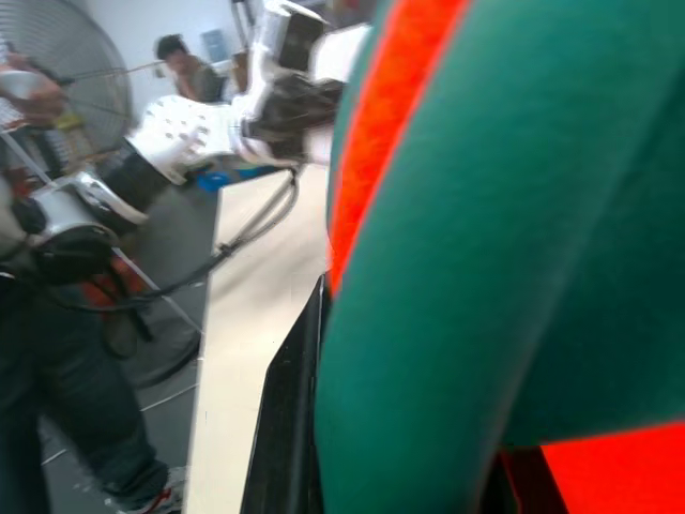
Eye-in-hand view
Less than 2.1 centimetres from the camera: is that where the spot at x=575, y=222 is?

no

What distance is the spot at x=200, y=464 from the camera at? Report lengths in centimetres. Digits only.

26.5

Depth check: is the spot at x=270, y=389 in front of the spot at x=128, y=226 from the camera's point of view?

yes

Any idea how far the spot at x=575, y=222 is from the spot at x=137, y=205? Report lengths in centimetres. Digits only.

38.1

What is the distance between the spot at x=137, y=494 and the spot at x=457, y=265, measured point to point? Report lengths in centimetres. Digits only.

120.4

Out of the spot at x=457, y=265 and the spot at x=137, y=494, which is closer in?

spot at x=457, y=265

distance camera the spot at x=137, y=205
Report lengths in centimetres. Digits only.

36.9

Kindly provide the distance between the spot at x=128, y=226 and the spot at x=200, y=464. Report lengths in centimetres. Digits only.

21.6

